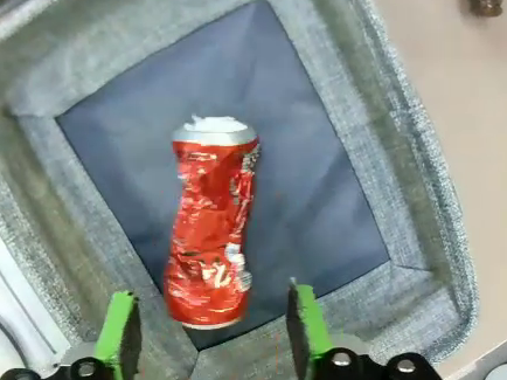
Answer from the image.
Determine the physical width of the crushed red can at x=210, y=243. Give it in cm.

4.0 cm.

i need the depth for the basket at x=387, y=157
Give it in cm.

25.6 cm.

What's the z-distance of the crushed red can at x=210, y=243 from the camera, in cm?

23.5 cm.

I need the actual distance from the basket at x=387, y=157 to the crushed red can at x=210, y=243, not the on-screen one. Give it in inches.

5.1 in.

